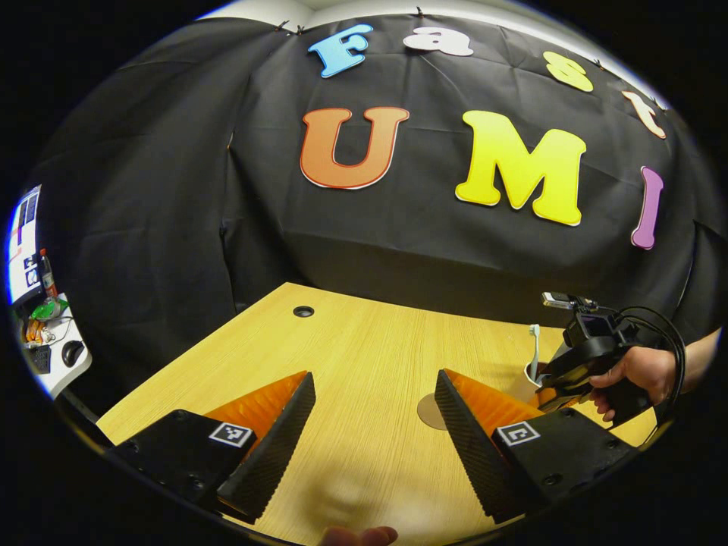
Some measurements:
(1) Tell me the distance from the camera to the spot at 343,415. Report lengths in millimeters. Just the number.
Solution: 294
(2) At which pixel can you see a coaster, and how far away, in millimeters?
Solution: 429,410, 314 mm
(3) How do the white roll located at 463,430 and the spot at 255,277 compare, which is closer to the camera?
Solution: white roll not visible
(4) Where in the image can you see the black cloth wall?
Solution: 390,250
